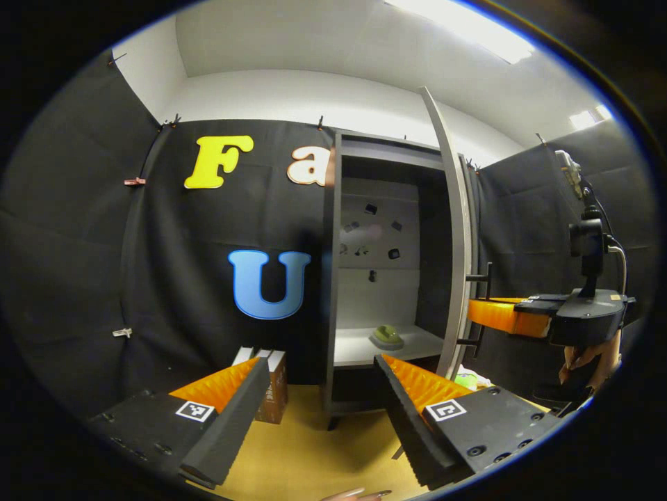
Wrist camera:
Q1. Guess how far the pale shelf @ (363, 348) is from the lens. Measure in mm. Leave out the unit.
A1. 562

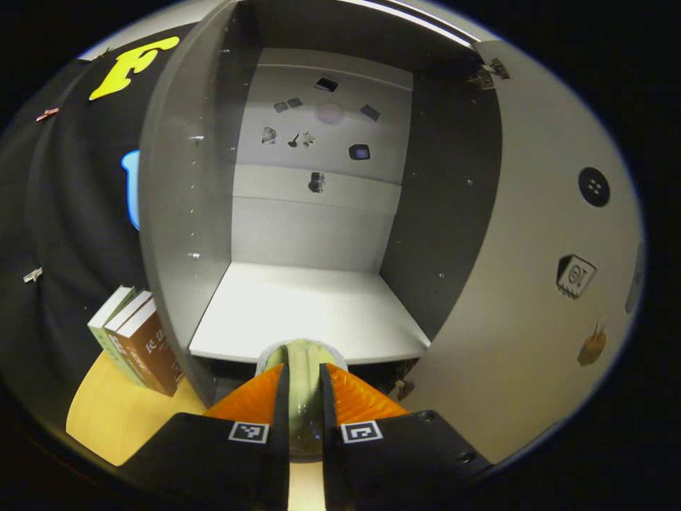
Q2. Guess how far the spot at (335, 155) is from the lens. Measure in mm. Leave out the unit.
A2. 430

